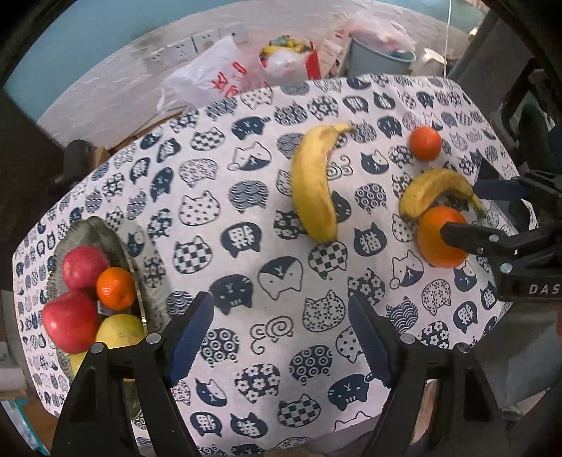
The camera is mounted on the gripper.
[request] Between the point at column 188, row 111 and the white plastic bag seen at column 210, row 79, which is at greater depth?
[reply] the point at column 188, row 111
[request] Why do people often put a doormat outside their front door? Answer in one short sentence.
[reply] It lets people wipe dirt and water off their shoes before going inside.
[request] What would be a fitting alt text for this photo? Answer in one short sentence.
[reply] Black robot grippers work over a table with a cat-patterned cloth and colourful fruit.
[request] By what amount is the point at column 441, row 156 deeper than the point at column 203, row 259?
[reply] about 43 millimetres
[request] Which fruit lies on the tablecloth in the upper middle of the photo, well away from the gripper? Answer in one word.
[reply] Banana
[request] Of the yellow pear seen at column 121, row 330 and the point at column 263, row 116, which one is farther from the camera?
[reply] the point at column 263, row 116
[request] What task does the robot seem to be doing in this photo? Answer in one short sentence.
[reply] It seems to be picking up or placing pieces of fruit on a table.
